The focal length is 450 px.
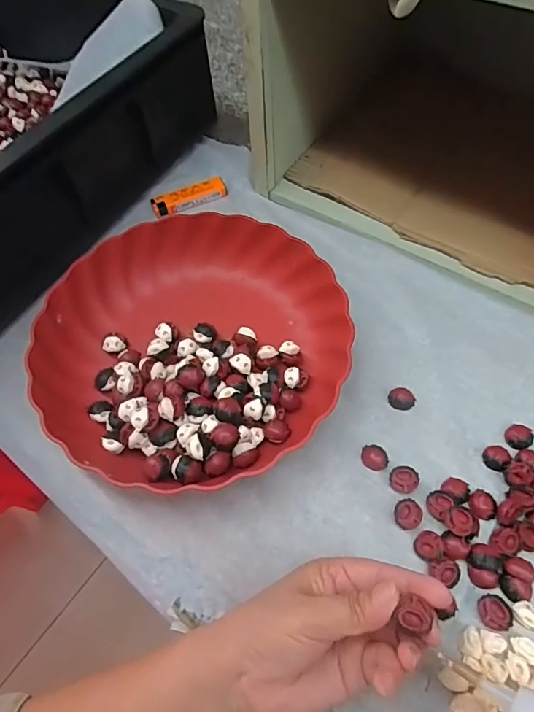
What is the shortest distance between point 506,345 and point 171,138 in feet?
1.330

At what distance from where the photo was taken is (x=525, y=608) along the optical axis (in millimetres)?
283

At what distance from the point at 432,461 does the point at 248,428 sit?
14.1cm

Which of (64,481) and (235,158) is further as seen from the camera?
(235,158)

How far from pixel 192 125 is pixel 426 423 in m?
0.421

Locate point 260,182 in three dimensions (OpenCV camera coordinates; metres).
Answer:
(-0.008, -0.190, 0.494)

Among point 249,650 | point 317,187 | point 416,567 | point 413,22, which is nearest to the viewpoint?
point 249,650

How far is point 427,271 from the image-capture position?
427 millimetres

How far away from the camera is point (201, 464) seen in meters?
0.316

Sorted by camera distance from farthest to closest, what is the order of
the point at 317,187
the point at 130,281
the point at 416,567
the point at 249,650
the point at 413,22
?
the point at 413,22, the point at 317,187, the point at 130,281, the point at 416,567, the point at 249,650

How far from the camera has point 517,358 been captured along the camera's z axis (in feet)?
1.249

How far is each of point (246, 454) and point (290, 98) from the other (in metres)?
0.339

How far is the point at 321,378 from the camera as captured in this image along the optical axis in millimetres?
364

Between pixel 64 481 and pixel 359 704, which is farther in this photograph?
pixel 64 481

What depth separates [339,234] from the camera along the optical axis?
46.4 centimetres

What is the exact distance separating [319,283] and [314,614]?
0.799 ft

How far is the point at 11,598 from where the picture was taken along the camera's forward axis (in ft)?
3.655

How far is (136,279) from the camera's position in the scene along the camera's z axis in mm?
427

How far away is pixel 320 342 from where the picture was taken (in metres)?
0.372

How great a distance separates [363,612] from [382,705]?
80 millimetres

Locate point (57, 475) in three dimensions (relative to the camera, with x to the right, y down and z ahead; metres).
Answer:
(-0.164, 0.094, 0.357)

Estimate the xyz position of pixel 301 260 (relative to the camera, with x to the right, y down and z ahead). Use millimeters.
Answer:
(30, -84, 395)

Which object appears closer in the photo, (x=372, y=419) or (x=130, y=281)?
(x=372, y=419)
